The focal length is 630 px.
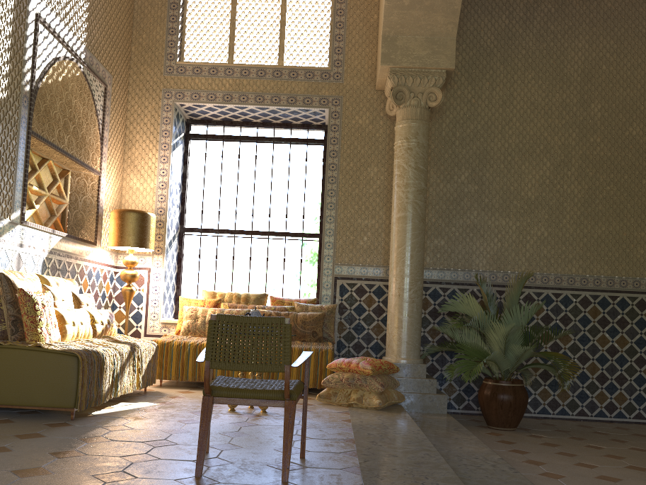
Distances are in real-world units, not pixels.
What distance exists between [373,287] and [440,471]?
614cm

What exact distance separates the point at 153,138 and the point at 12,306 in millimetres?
5406

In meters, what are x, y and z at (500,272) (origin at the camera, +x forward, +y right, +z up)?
(11.11, 3.14, -0.54)

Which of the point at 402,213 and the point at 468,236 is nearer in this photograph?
the point at 402,213

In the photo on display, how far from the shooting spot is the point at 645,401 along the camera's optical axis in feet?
35.5

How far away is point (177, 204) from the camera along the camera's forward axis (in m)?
12.0

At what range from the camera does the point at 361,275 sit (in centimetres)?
1113

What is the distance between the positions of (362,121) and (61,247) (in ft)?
18.3

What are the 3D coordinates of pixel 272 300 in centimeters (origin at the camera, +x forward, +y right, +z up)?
(1097, -90, -102)

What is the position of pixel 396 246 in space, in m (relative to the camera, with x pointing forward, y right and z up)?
(10.34, 1.21, -0.06)

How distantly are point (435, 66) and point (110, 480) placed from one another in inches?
327

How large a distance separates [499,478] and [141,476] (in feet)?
10.6

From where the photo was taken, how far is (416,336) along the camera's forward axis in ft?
33.3

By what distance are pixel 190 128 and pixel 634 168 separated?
8295 millimetres

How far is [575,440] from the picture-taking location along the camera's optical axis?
888 cm

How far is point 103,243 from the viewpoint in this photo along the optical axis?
34.6ft

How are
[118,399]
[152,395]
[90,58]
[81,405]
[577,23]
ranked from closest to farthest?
[81,405] → [118,399] → [152,395] → [90,58] → [577,23]

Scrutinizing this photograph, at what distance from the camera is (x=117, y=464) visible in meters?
4.73

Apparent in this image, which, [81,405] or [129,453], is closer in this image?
[129,453]

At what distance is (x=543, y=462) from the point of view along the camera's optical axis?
7.28 metres

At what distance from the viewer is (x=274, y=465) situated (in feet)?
16.3

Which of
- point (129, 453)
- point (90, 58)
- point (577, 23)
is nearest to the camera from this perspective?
point (129, 453)

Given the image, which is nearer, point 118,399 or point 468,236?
point 118,399
